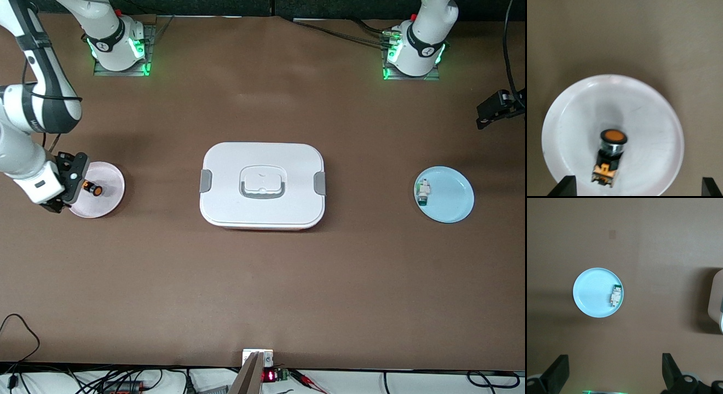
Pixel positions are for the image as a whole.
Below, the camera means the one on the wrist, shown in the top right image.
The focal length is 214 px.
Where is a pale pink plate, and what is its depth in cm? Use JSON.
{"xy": [649, 131], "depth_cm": 29.0}
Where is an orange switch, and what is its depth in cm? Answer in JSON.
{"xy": [610, 157], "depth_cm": 26.4}
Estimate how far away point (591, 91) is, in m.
0.277
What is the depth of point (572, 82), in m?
0.282
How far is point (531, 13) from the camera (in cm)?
26.7
